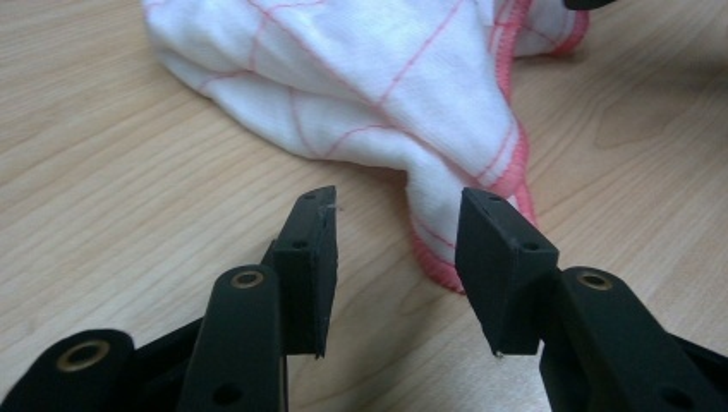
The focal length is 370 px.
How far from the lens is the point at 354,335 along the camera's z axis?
0.109 meters

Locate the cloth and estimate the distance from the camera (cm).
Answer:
[361, 78], 10.9 cm

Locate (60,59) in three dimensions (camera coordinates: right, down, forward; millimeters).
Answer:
(-129, -63, 158)

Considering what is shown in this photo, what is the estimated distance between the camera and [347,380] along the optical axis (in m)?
0.103

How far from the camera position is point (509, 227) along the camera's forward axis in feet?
0.259

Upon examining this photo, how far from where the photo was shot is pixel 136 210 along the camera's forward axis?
0.409 feet

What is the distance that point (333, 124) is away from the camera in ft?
0.405

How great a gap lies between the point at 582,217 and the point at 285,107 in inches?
4.48

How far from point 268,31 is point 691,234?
0.162 m

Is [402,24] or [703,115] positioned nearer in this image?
[402,24]

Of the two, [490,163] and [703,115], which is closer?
[490,163]

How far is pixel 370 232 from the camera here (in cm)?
12.6

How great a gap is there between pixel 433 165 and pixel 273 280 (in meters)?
0.063

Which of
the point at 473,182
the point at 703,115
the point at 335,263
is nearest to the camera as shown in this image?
the point at 335,263

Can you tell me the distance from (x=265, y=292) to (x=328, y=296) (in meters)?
0.021

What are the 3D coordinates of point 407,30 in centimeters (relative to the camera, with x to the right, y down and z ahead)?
(1.3, -5.1, 10.8)

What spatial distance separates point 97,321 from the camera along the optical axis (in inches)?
4.18

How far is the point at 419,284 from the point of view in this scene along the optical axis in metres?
0.118
